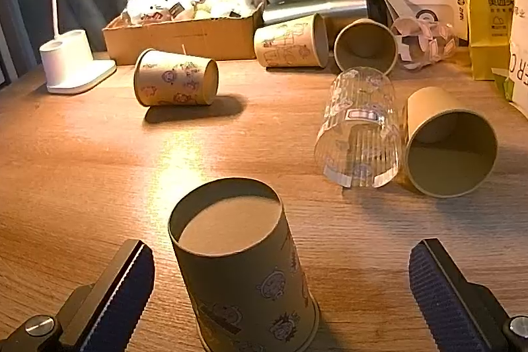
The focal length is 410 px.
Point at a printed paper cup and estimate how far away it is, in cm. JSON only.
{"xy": [245, 276], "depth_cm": 16.2}
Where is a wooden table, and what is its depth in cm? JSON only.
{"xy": [90, 177], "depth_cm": 36.4}
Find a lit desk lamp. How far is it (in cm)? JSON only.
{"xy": [76, 58], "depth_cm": 57.8}
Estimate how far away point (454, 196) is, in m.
0.280
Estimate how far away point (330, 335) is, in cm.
20.4
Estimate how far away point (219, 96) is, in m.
0.488
